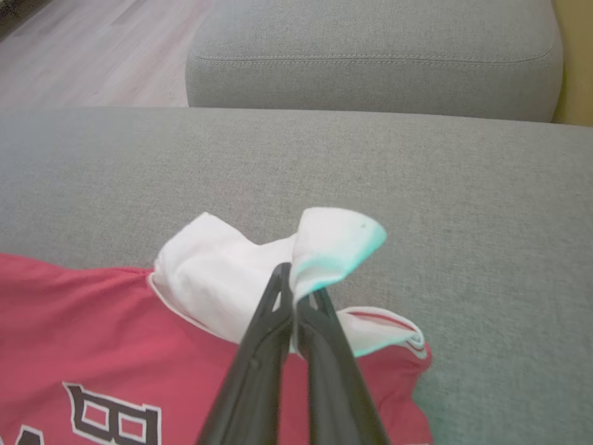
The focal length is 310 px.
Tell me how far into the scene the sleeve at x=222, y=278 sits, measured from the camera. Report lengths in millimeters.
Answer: 138
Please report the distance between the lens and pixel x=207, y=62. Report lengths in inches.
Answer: 19.4
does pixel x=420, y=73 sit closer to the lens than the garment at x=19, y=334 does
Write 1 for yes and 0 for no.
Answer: 0
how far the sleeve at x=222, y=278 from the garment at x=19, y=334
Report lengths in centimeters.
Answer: 17.0
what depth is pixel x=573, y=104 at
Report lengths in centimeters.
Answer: 40.0
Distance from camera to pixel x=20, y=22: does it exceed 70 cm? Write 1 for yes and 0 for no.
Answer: 1
